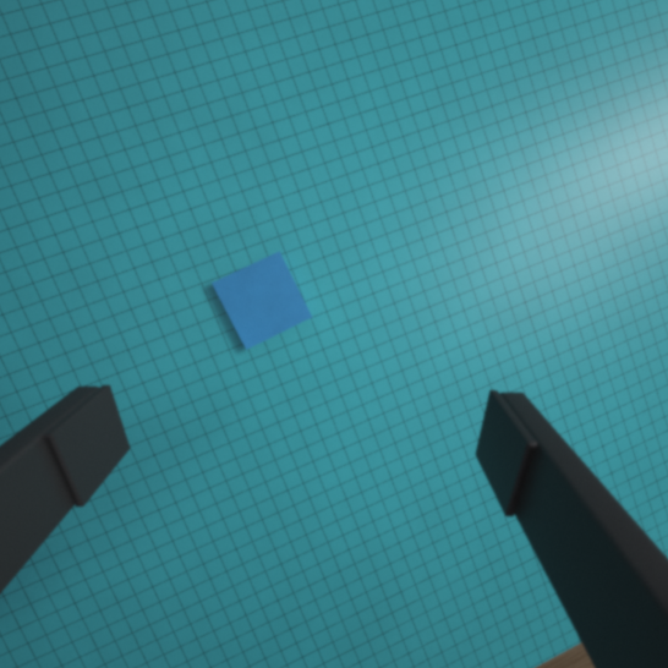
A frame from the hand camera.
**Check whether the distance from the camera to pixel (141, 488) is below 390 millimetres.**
yes

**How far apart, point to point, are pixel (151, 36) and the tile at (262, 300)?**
roughly 166 millimetres

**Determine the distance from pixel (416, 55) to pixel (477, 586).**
roughly 360 millimetres

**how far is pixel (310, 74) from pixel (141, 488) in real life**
roughly 275 millimetres

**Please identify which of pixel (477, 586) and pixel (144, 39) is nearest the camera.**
pixel (144, 39)

